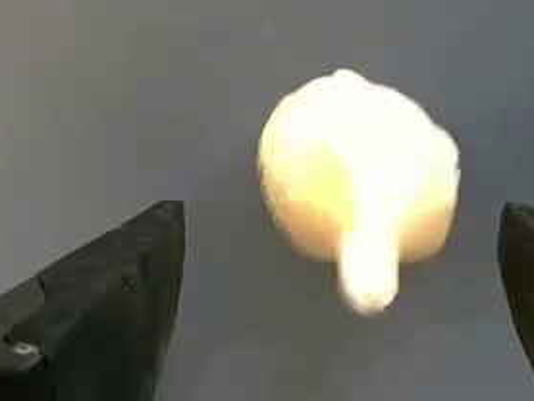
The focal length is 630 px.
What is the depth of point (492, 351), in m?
0.14
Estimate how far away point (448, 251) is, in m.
0.13
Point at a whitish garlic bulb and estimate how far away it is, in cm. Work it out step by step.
Location: (357, 166)
Endpoints: (278, 106), (435, 254)
Size in pixels = √((435 − 278)² + (254 − 106)²) = 216 px
Actual size ≈ 3.6 cm
Depth = focal length × actual size ÷ size in pixels = 630 × 3.6 ÷ 216 = 10.5 cm
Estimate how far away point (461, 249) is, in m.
0.13
